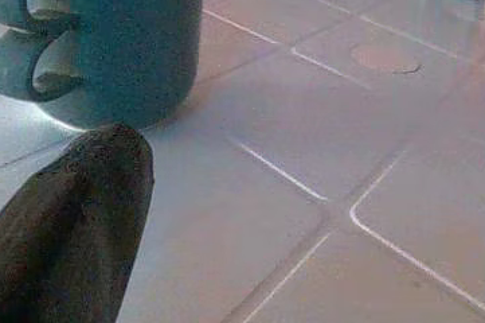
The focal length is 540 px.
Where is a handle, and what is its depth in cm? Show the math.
Pixel: (18, 51)
Edges: (30, 100), (40, 36)
Size in pixels = √((40 - 30)² + (100 - 36)²) = 65 px
Real size ≈ 2.2 cm
Distance from the camera = focal length · real size / size in pixels = 540 · 2.2 / 65 = 18.3 cm
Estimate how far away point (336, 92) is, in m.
0.299
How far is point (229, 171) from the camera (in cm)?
21.8
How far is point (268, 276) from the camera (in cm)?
17.2
